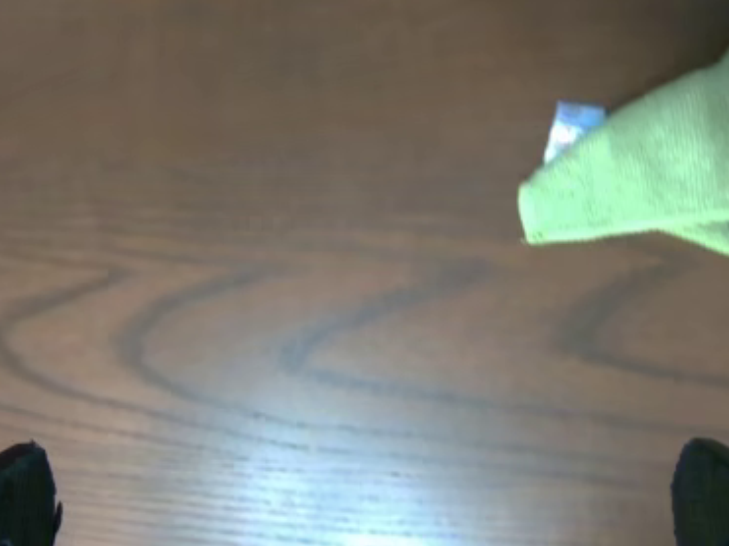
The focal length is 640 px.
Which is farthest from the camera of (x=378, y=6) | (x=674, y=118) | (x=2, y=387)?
(x=2, y=387)

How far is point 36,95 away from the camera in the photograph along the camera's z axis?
1.228ft

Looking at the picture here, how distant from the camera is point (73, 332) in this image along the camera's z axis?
364mm

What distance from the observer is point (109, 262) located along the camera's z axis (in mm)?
358

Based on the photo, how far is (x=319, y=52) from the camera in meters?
0.33

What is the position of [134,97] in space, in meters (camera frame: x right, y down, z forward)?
(-0.131, -0.100, 0.356)

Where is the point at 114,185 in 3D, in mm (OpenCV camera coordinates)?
(-142, -50, 358)

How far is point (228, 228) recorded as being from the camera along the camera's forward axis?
339 millimetres

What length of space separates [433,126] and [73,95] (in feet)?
0.70

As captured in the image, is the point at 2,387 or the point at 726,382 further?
the point at 2,387

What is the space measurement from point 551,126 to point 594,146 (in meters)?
0.03

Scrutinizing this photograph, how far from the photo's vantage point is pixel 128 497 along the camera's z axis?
0.35 metres

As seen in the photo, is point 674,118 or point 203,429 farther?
point 203,429

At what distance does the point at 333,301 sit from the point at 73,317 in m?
0.16

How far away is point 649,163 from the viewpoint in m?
0.27

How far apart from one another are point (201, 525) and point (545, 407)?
19.0 centimetres

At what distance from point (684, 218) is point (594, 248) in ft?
0.13

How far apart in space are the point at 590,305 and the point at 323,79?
172 millimetres

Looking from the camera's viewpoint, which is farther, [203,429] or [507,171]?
[203,429]

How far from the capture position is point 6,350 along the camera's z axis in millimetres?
376

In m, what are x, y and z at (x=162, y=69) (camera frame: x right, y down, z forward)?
(-0.114, -0.114, 0.352)

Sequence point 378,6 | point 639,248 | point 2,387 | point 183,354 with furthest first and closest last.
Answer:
point 2,387 > point 183,354 > point 378,6 > point 639,248

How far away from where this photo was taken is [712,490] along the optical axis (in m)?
0.09
